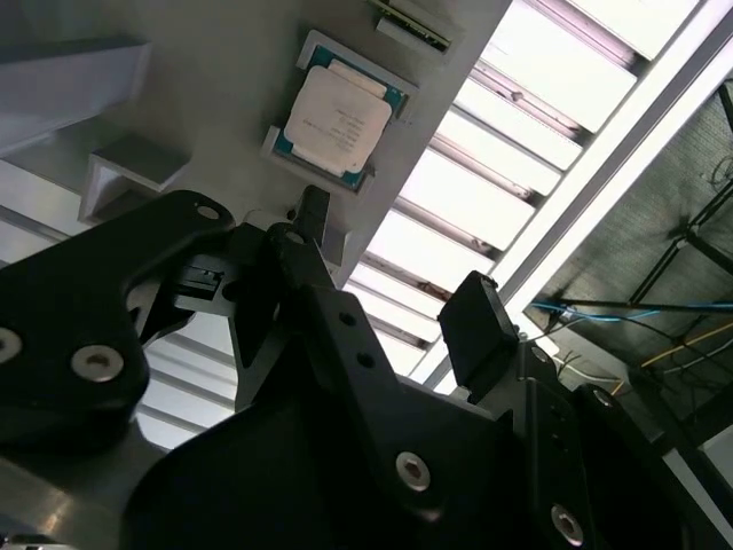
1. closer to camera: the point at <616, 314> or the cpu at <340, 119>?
the cpu at <340, 119>
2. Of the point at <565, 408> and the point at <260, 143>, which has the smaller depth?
the point at <565, 408>
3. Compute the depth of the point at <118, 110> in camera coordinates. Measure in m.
0.231 metres
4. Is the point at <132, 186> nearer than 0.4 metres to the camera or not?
yes
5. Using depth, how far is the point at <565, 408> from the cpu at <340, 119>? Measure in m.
0.167 metres
